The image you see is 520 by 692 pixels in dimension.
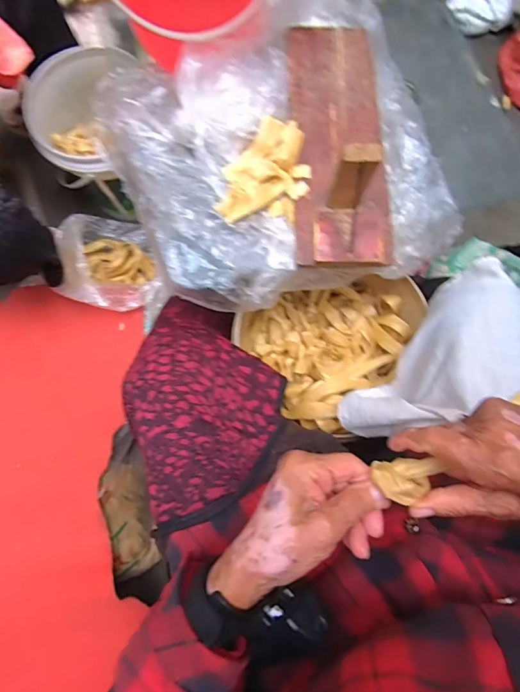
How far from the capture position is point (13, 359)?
0.938 meters

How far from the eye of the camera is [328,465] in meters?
0.271

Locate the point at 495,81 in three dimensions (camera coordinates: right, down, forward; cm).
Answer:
(61.9, -69.6, 103.3)

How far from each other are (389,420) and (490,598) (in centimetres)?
19.8

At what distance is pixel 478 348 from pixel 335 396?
198 mm

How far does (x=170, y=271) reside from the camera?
1.602 feet

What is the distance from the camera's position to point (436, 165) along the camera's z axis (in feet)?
1.565

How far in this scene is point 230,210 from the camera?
0.485m

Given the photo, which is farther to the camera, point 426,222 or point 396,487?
point 426,222

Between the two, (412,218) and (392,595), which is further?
(412,218)

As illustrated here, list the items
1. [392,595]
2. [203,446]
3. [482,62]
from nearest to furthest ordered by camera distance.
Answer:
1. [392,595]
2. [203,446]
3. [482,62]

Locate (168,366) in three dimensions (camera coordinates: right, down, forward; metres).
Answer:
(-0.102, 0.023, 0.439)

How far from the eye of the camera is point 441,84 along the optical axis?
3.508ft

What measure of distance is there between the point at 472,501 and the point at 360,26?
23.96 inches

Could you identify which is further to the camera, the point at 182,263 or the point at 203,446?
the point at 182,263

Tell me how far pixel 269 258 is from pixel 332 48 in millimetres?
308

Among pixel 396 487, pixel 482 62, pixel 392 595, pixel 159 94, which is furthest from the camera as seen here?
pixel 482 62

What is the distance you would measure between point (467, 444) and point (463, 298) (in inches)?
11.31

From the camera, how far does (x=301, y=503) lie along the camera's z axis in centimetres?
26.1

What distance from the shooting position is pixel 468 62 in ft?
3.398

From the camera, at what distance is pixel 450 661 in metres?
0.214

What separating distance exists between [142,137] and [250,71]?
157mm

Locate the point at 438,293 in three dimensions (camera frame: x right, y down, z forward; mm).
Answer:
(256, -75, 563)
